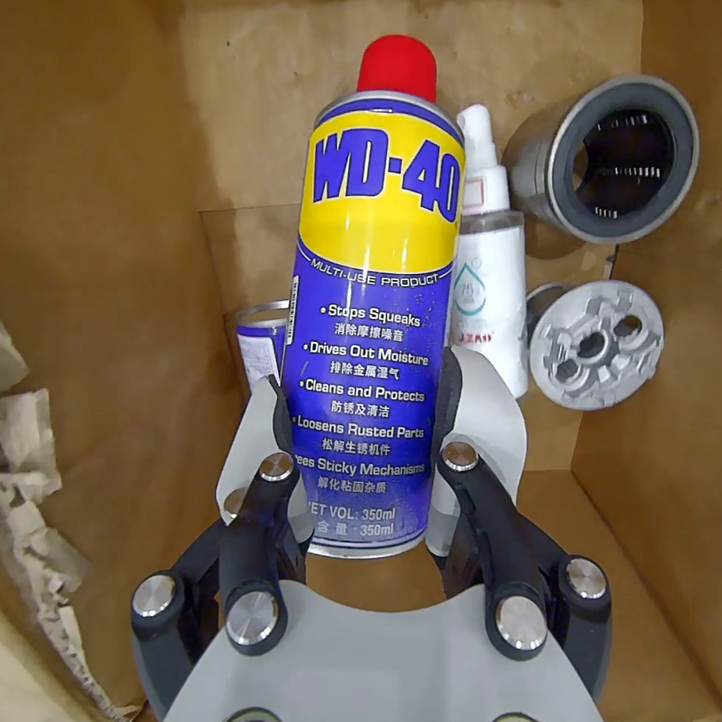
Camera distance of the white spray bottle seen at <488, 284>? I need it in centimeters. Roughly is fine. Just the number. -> 17
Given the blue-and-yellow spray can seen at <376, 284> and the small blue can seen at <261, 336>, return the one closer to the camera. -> blue-and-yellow spray can
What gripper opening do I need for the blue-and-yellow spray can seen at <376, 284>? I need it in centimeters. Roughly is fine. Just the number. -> 6
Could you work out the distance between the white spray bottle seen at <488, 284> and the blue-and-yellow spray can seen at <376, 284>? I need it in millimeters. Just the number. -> 65
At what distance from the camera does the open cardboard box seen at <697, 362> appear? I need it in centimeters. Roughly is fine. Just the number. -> 14
